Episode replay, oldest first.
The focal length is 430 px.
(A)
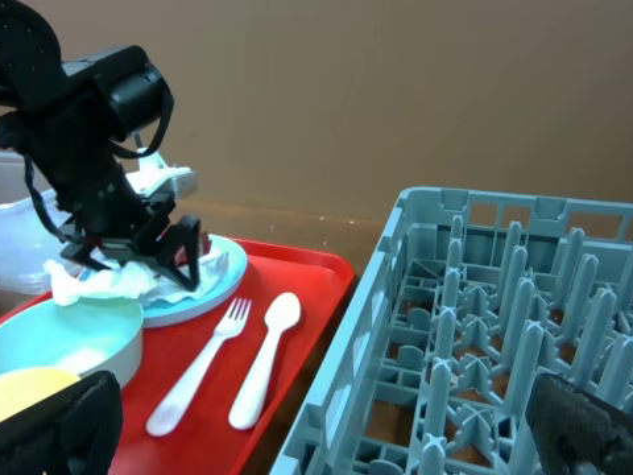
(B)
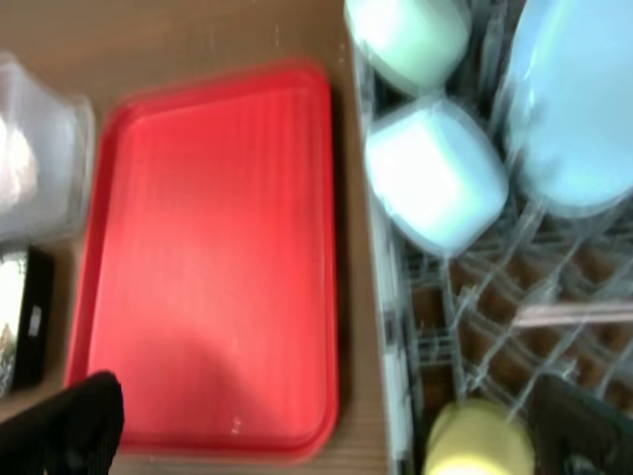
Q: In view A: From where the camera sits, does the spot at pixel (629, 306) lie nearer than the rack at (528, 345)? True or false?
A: False.
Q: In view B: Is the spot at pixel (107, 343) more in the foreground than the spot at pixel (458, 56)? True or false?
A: False.
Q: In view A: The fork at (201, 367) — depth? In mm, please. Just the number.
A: 354
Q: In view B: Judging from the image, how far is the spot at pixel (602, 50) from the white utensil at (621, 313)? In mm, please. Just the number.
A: 201
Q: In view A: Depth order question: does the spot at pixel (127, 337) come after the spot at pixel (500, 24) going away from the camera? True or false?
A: False.
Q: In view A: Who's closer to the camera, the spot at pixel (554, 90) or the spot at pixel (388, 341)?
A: spot at pixel (388, 341)
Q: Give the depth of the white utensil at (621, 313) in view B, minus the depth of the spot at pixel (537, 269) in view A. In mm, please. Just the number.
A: -119
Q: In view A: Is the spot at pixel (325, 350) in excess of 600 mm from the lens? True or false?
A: False.
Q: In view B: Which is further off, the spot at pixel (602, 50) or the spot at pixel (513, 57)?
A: spot at pixel (513, 57)
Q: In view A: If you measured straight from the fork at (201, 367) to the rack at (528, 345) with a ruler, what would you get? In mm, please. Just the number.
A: 249
